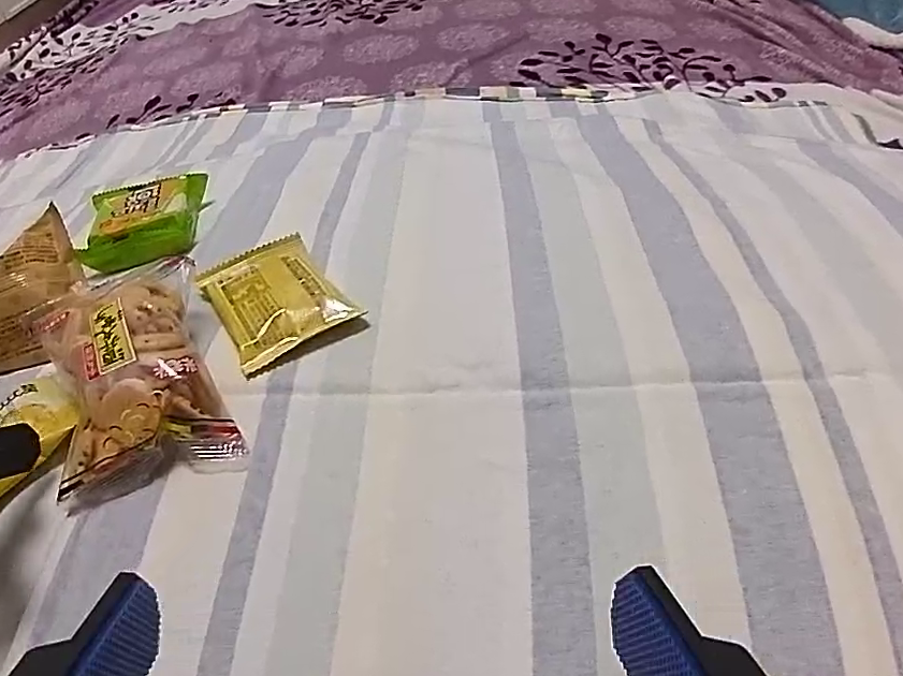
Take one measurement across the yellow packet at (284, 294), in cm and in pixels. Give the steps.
True span ~ 4.8 cm
Endpoints: (225, 326), (323, 274)
Span in pixels = sqrt((323 - 225)**2 + (326 - 274)**2) = 111 px
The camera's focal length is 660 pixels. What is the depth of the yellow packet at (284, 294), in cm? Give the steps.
Distance from the camera = focal length * true span / span in pixels = 660 * 4.8 / 111 = 28.5 cm
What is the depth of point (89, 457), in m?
0.224
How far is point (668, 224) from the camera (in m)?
0.301
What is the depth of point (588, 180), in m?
0.346
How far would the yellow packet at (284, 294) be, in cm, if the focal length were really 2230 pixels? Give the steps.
Distance from the camera = focal length * true span / span in pixels = 2230 * 4.8 / 111 = 96.4 cm
